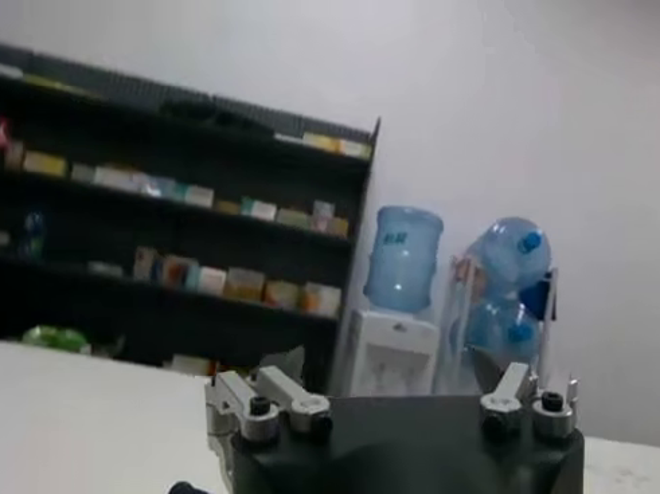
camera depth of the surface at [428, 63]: 2.01 meters
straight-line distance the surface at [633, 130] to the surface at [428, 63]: 1.07 meters
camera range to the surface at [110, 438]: 0.43 meters
